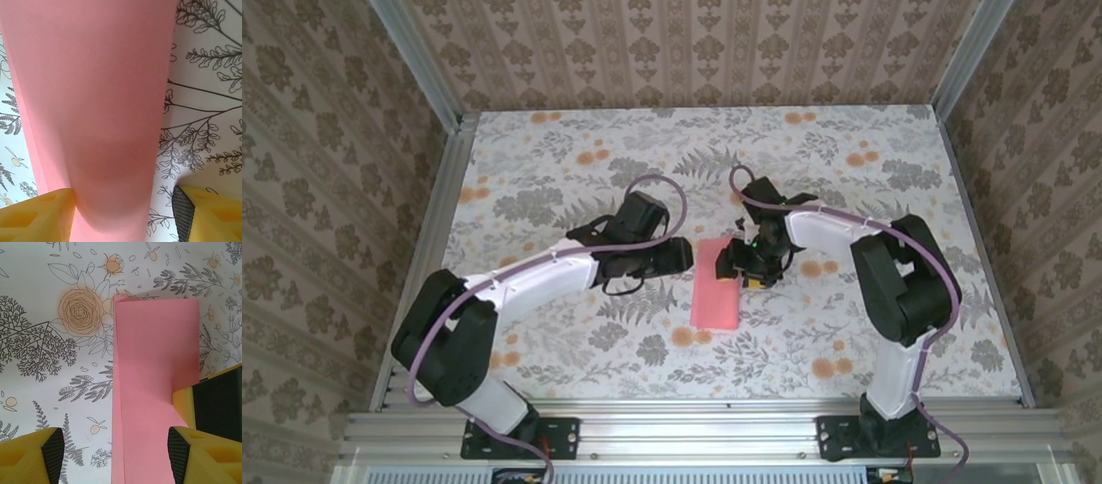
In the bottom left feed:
Prompt: is the sheet at <156, 383> further away than 300 millimetres from cam
A) Yes
B) No
Response: B

Prompt: Depth-wise, point <201, 444> or point <87, 398>: which comes first?
A) point <201, 444>
B) point <87, 398>
Response: A

Prompt: How far off is the sheet at <156, 383> from point <87, 398>?
A) 69 millimetres
B) 48 millimetres
C) 33 millimetres
Response: A

Prompt: Looking at this photo, what's the depth of point <123, 392>?
A) 118 millimetres
B) 186 millimetres
C) 75 millimetres
D) 293 millimetres
Response: B

Prompt: Compute the depth of point <157, 446> in camera coordinates.
A) 320 millimetres
B) 199 millimetres
C) 829 millimetres
D) 515 millimetres
Response: B

Prompt: what depth is point <159, 399> at
A) 107 millimetres
B) 197 millimetres
C) 362 millimetres
D) 667 millimetres
Response: B

